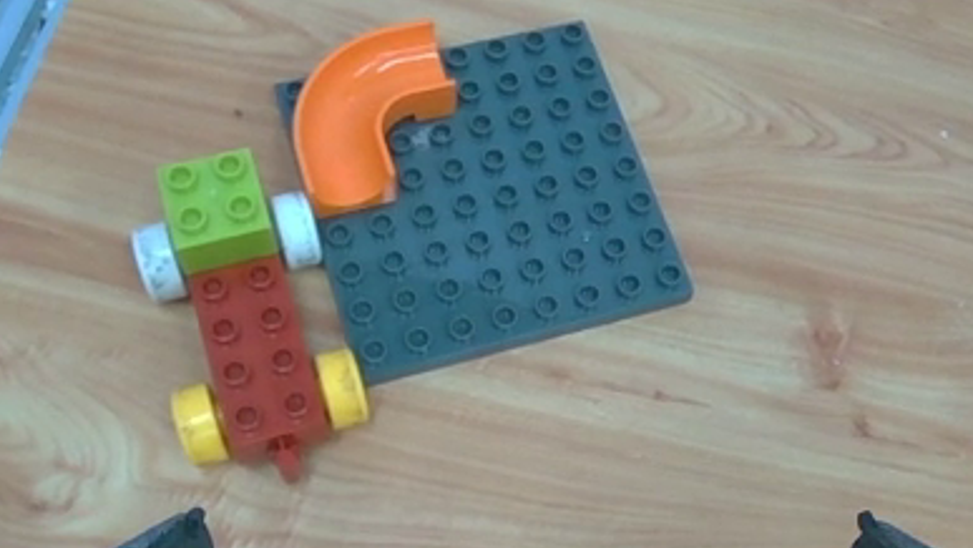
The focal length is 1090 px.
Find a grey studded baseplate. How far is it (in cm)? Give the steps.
Position in the image: (516, 252)
Endpoints: (324, 244), (638, 154)
Size in pixels = sqrt((638 - 324)^2 + (244 - 154)^2) = 327 px
True size ≈ 12.6 cm
Distance = focal length * true size / size in pixels = 1090 * 12.6 / 327 = 42.0 cm
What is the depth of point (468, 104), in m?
0.423
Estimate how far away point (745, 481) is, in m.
0.391
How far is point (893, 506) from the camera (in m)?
0.393
